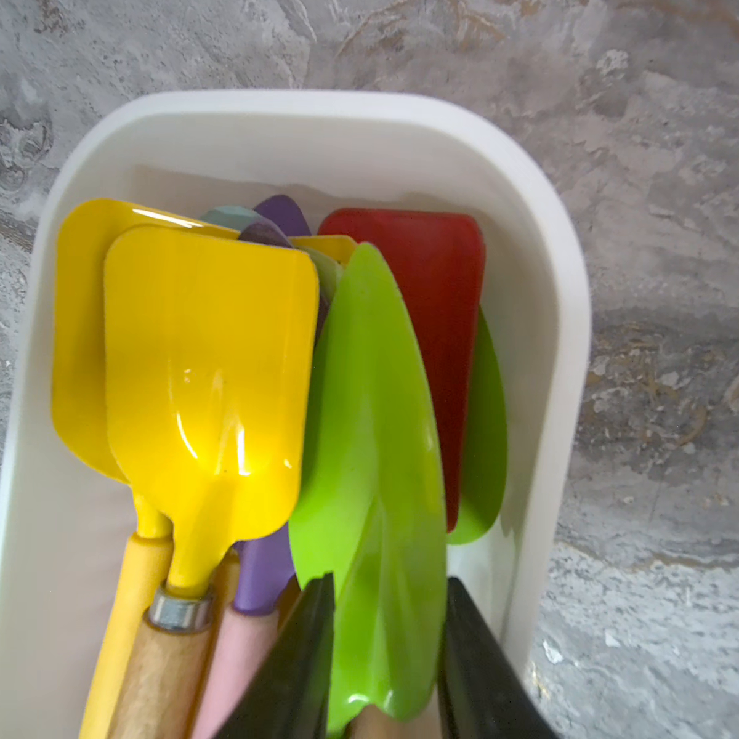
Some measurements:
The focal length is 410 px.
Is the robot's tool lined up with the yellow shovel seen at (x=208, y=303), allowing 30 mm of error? no
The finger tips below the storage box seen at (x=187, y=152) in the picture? yes
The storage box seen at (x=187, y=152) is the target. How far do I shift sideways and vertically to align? 64 mm to the left, 85 mm up
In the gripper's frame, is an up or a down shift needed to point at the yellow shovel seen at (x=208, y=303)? up
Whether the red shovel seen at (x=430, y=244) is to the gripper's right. yes
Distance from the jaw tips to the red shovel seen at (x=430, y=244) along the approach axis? 59 mm
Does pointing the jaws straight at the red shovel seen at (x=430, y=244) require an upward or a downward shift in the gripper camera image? up
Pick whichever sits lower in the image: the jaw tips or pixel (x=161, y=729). pixel (x=161, y=729)
